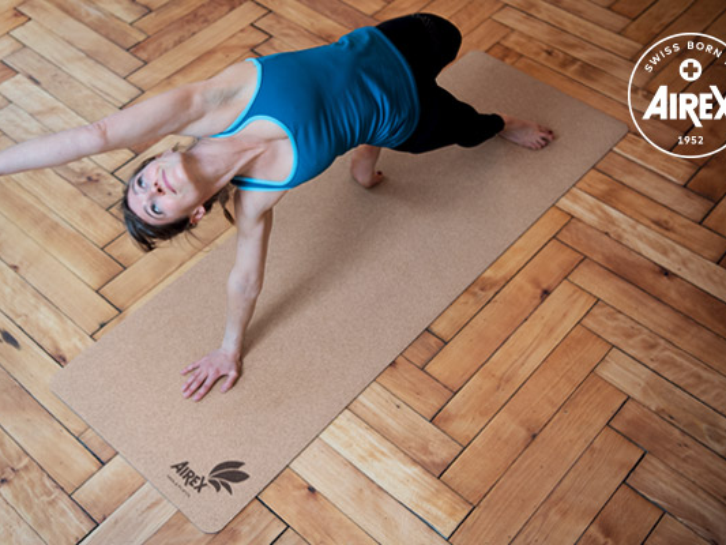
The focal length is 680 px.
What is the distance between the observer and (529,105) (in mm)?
2210

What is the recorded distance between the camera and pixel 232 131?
4.44 ft

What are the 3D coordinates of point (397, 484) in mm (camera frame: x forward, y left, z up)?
(1565, -77, -488)

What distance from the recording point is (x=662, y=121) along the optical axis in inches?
86.7

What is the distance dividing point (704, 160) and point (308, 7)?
1.41m

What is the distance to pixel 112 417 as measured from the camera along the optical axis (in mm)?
1604

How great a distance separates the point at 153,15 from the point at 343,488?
1.81m

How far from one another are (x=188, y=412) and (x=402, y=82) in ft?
3.07

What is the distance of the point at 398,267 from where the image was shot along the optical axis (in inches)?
73.8

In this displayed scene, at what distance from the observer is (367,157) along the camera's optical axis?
6.24 feet

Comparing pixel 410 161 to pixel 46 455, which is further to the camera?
pixel 410 161

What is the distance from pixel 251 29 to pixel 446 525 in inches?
69.2

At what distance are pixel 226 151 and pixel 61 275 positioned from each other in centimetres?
79

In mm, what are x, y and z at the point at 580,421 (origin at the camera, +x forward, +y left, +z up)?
(1665, -522, -359)

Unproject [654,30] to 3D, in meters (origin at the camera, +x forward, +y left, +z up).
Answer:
(2.42, -1.01, 0.84)

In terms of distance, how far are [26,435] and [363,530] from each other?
0.83 metres

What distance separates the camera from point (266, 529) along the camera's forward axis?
4.90 feet

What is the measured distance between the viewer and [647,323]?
182cm

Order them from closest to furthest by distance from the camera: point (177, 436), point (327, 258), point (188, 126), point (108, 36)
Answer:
1. point (188, 126)
2. point (177, 436)
3. point (327, 258)
4. point (108, 36)

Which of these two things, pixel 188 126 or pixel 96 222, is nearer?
pixel 188 126

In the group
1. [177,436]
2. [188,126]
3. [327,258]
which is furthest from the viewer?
[327,258]

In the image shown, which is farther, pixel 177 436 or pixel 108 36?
pixel 108 36

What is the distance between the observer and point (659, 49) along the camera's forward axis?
237 cm
